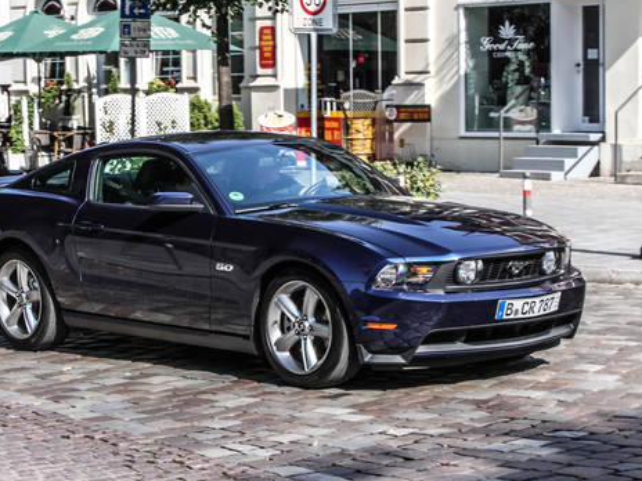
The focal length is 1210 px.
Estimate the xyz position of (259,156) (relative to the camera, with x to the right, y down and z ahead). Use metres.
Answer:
(-0.41, -0.55, 8.00)

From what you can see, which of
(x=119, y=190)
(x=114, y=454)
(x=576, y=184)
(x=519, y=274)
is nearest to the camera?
(x=114, y=454)

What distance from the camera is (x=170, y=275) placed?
770cm

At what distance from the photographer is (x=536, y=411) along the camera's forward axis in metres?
6.45

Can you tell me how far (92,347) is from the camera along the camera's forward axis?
8.97 m

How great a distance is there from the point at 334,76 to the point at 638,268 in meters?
16.9

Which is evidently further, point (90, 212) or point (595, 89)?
point (595, 89)

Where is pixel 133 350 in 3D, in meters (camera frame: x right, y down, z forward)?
(-1.36, 0.80, 8.79)

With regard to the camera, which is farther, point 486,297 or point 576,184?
point 576,184

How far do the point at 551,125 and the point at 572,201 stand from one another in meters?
5.52

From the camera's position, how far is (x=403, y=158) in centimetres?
2563

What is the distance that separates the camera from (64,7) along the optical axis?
114ft

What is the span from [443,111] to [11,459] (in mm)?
20259

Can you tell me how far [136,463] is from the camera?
5613 mm

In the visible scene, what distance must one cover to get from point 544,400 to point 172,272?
2478 millimetres

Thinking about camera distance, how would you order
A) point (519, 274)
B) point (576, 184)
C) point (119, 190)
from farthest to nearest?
point (576, 184), point (119, 190), point (519, 274)

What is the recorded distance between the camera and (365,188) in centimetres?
822

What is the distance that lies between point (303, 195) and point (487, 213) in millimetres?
1177

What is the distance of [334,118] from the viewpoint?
2518 cm

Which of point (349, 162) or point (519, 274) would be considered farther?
point (349, 162)

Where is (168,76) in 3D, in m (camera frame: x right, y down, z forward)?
(-4.11, -4.41, 32.66)

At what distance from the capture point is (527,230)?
24.1 ft

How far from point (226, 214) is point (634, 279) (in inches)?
210
